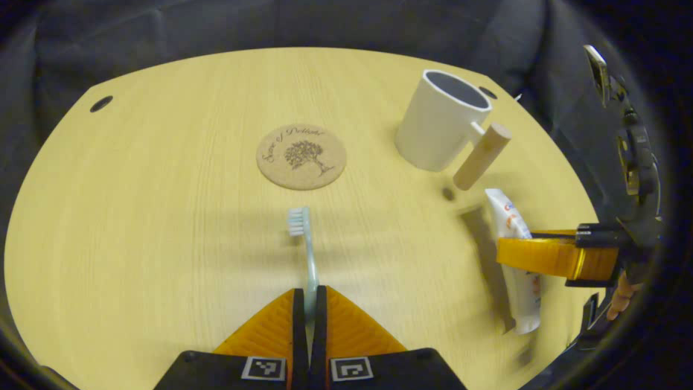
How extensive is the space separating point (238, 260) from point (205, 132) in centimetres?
17.6

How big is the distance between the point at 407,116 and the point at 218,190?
0.693ft

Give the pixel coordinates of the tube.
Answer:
(520, 295)

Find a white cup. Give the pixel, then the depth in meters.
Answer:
[440, 119], 0.197 meters

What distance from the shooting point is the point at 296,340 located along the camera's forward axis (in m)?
0.081

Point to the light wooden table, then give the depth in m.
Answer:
(146,220), 0.161 m

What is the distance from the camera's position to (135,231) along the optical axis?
0.152 m

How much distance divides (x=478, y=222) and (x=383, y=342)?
203mm

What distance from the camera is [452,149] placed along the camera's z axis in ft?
0.731

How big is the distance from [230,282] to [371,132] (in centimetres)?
23.8

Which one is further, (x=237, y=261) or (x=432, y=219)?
(x=432, y=219)

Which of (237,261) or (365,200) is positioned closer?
(237,261)

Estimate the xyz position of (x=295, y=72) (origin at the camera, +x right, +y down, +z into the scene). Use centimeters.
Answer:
(-7.6, -23.0, 33.4)

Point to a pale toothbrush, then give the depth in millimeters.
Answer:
(312,272), 155 millimeters

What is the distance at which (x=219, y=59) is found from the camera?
342mm

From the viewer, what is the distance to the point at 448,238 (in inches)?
8.46

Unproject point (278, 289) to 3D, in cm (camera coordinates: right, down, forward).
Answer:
(-4.9, 8.3, 16.2)

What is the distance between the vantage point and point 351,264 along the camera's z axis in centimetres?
18.5

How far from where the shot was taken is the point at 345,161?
239 millimetres

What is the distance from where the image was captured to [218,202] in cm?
19.0

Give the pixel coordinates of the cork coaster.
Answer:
(301, 157)

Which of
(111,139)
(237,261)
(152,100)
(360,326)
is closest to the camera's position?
(360,326)
